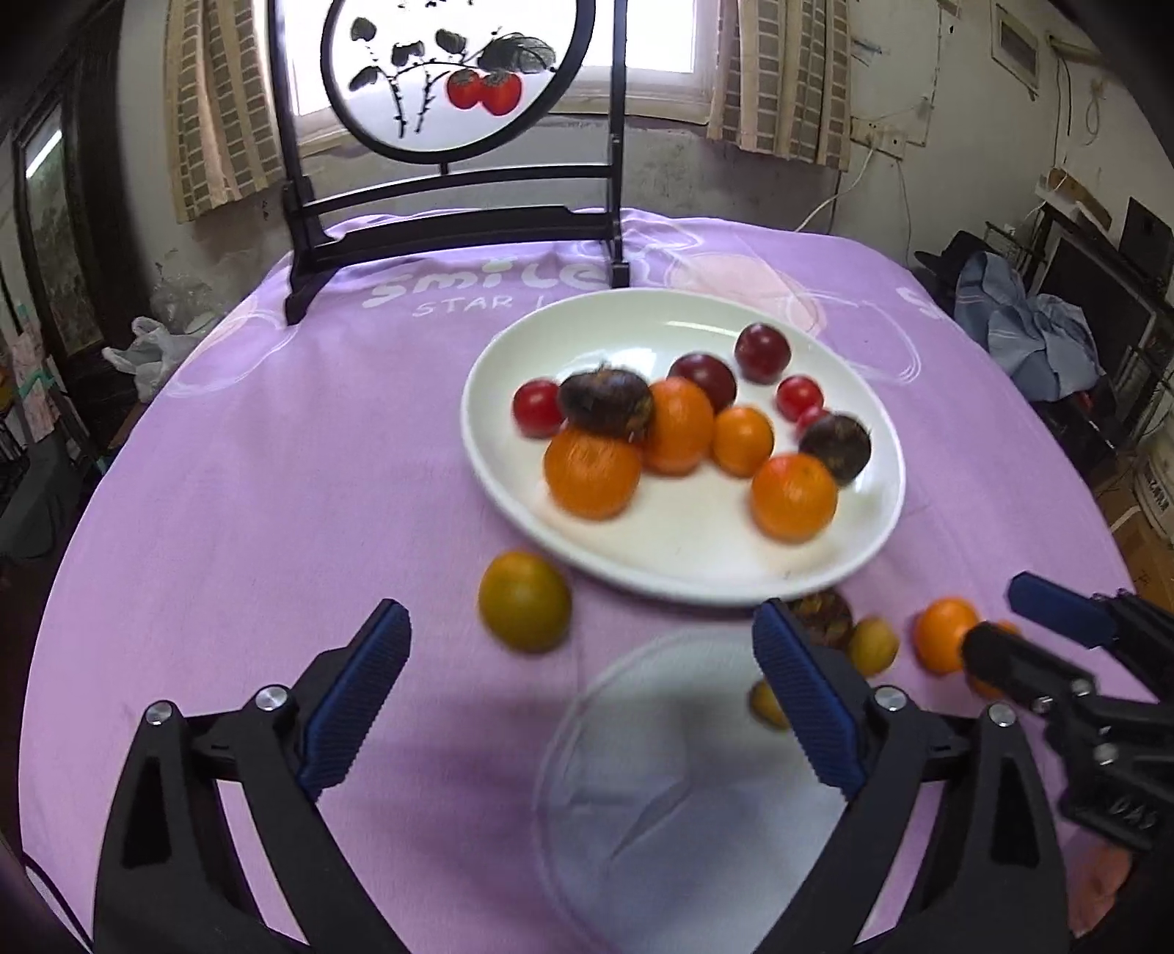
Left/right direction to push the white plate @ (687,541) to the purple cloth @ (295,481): left.
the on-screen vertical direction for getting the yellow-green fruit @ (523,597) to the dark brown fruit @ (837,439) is up
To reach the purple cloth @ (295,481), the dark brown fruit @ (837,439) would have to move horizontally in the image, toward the left.
